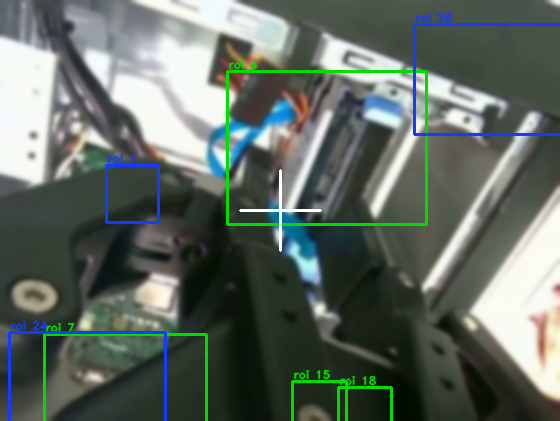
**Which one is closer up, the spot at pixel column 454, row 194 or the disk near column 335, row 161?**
The disk near column 335, row 161.

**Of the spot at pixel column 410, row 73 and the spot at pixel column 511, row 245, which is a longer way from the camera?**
The spot at pixel column 511, row 245.

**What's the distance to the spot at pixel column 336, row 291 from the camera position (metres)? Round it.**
0.14 m.

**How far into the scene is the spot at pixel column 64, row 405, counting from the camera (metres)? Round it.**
0.06 m.

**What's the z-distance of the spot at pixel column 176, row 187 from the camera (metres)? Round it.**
0.11 m.

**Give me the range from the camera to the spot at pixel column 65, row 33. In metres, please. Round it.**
0.21 m.

